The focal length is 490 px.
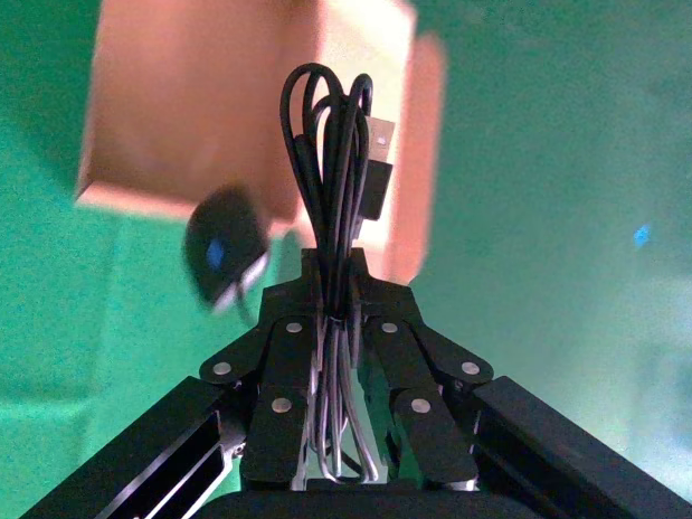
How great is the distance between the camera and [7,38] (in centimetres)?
34.6

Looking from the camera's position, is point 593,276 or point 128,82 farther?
point 593,276

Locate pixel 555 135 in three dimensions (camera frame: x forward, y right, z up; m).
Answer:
(0.757, 0.311, 0.185)

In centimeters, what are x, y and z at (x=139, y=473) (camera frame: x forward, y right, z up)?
(7.5, -3.3, -3.4)

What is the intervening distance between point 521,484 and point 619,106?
938 millimetres

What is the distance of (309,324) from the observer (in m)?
0.116

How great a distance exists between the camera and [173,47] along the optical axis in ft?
1.377

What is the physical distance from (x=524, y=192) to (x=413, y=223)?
0.228m

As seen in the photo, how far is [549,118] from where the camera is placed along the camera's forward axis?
2.459ft

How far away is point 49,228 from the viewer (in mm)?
364

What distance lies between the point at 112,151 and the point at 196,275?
127 mm

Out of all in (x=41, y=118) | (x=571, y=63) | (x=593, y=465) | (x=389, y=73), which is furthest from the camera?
(x=571, y=63)

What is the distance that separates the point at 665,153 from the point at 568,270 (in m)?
0.383

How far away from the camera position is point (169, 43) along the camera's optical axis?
417mm

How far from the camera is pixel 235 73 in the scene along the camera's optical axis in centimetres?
45.3

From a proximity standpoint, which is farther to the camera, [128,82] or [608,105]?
[608,105]

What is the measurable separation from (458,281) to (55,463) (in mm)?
478

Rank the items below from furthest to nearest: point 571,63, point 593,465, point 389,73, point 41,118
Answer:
point 571,63
point 389,73
point 41,118
point 593,465

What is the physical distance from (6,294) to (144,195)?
132 mm

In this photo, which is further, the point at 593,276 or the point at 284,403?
the point at 593,276

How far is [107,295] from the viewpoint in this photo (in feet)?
1.278

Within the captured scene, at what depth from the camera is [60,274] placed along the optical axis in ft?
1.211

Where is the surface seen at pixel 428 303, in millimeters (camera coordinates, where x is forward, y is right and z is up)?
(603, 99, -54)
